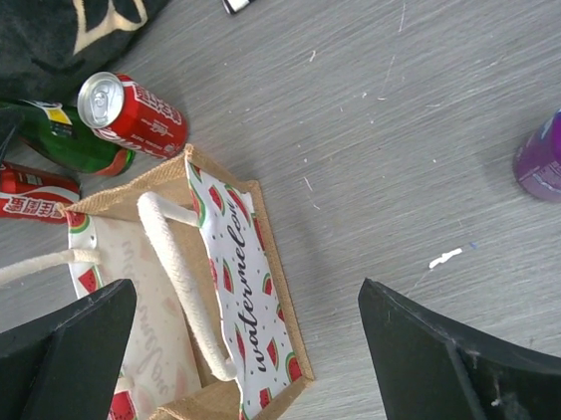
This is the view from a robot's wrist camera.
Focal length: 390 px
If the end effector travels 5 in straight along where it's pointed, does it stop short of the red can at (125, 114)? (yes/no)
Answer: yes
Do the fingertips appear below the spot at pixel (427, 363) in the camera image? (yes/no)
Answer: No.
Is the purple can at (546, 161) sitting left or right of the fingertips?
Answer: From what I can see, right.
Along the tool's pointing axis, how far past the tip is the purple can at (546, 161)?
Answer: Still 0.134 m.
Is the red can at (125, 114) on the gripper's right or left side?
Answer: Left, as far as I can tell.
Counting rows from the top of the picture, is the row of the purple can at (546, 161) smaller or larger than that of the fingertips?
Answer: The row number is smaller for the purple can at (546, 161).
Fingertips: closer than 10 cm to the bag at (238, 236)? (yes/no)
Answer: no
